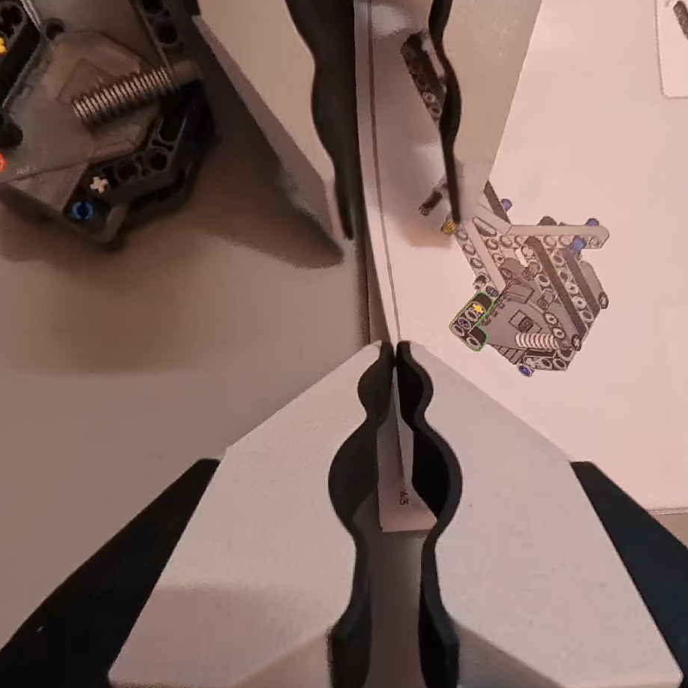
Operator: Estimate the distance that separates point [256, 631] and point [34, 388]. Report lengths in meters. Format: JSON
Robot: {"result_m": 0.139}
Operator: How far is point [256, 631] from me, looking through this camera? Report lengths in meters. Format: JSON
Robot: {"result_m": 0.067}
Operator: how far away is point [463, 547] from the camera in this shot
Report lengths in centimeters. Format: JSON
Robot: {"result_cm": 7.6}
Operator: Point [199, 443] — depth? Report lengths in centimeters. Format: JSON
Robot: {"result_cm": 17.5}
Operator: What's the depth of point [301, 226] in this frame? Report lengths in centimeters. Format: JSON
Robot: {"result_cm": 19.3}
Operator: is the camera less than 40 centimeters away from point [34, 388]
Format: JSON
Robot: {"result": true}
